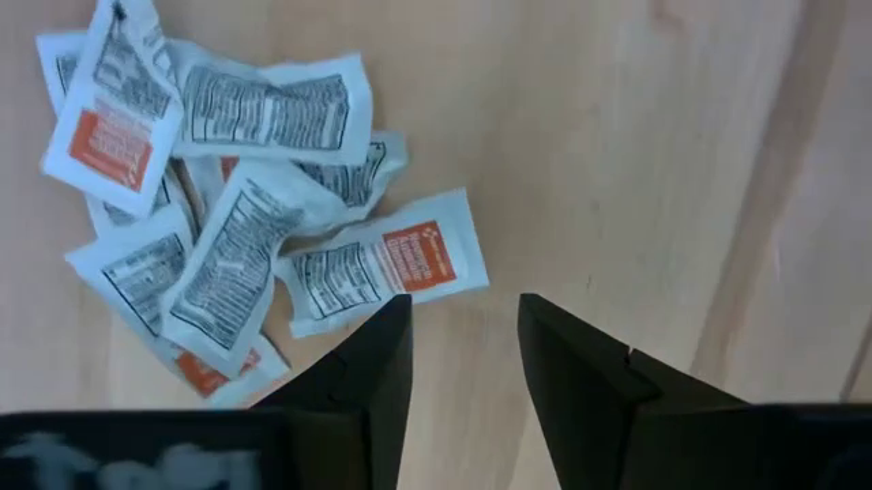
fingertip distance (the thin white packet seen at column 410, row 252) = 0.026 meters
